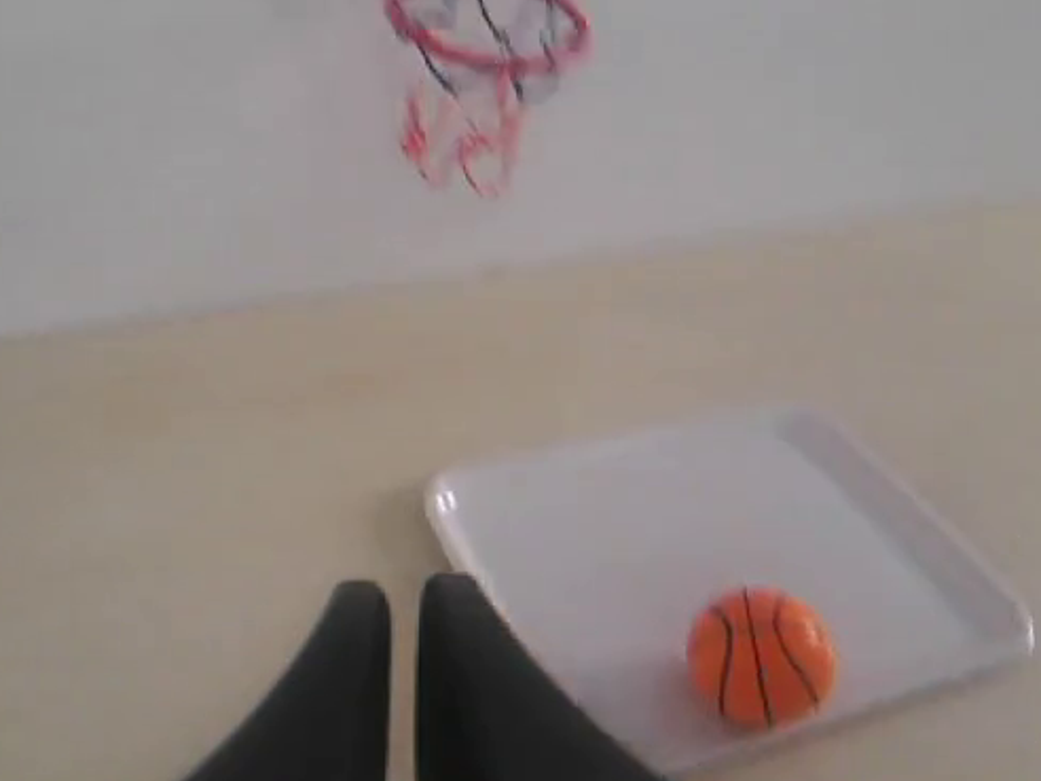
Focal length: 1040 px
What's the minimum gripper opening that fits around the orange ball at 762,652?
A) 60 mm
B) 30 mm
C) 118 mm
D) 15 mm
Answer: A
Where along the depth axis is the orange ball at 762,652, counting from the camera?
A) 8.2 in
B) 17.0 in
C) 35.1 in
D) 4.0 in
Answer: B
